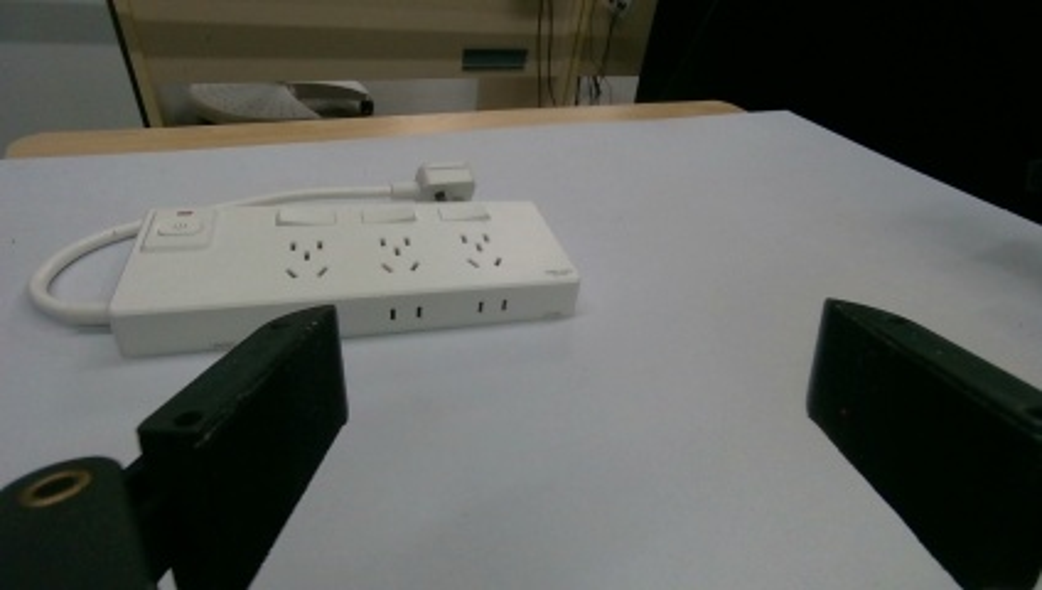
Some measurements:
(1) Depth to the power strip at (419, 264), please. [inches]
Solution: 10.7
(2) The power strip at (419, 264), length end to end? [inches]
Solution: 8.3
